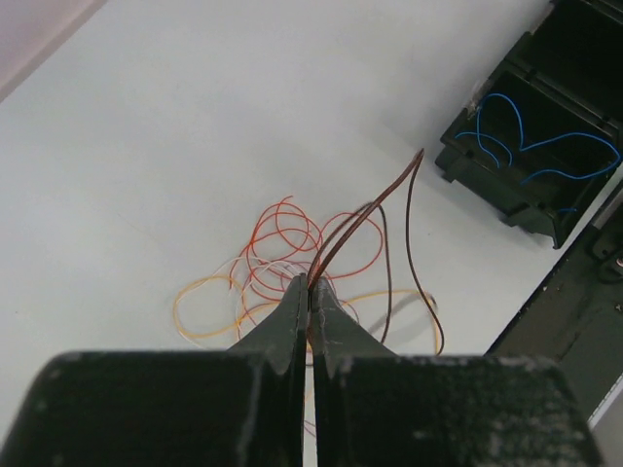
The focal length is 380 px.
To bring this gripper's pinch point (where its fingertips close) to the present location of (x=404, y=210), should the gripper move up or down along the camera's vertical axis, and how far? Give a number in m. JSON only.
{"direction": "up", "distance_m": 0.050}

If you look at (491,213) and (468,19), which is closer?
(491,213)

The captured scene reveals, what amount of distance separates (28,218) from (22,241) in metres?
0.031

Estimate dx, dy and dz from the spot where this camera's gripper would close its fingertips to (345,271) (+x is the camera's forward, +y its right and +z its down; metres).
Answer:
(0.311, 0.038, 0.025)

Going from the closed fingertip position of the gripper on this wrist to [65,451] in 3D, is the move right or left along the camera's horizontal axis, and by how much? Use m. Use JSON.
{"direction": "left", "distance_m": 0.018}

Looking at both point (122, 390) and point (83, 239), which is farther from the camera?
point (83, 239)

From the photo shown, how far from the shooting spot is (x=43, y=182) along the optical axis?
1.652 feet

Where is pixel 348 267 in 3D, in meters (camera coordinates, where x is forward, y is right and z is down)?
(0.461, 0.041, 0.037)

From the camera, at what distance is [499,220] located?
1.515ft

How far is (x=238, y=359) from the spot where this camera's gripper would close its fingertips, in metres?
0.115

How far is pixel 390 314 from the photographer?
44.9 centimetres

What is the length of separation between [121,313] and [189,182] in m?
0.184

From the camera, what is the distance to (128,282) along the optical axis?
1.549 ft

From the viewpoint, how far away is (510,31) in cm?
50.7

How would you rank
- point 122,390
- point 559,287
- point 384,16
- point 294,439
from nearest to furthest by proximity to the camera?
point 122,390, point 294,439, point 559,287, point 384,16

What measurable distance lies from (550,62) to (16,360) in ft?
2.545

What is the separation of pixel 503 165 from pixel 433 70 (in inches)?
6.18

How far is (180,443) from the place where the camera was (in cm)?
3.0

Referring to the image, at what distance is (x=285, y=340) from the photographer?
8.3 cm

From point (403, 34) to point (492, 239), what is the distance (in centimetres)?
30.0

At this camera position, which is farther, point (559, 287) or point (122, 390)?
point (559, 287)

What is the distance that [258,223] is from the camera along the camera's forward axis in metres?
0.476

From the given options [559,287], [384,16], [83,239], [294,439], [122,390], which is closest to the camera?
[122,390]

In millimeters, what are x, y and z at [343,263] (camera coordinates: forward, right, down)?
(462, 34, 32)

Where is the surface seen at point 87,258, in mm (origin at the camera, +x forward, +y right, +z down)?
(481, -290, 28)

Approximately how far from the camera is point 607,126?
0.396m

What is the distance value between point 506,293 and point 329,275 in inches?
8.27
